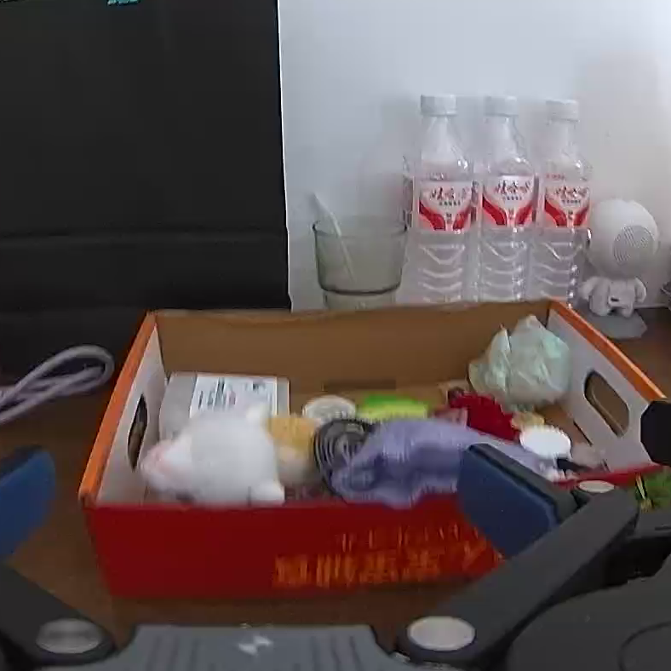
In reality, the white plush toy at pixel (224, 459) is 4 centimetres wide.
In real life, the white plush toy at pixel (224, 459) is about 6 centimetres long.
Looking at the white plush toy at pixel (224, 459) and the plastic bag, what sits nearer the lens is the white plush toy.
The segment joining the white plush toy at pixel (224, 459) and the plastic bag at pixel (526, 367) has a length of 26 centimetres.
